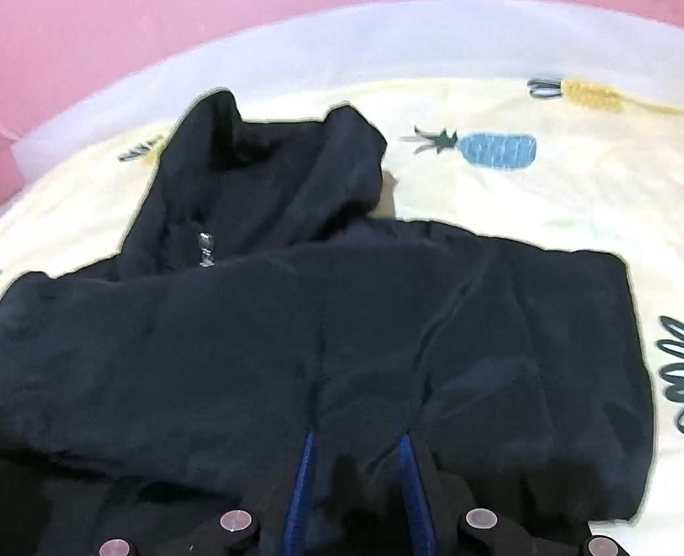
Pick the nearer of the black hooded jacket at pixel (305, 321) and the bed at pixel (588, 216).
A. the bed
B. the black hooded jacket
B.

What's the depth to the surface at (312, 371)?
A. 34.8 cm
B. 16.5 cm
B.

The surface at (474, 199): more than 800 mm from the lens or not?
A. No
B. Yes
A.

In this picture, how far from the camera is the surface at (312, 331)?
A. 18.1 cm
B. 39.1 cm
A.

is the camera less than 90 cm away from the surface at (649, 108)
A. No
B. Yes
B.

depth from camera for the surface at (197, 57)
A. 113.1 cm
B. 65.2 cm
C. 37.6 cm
B.

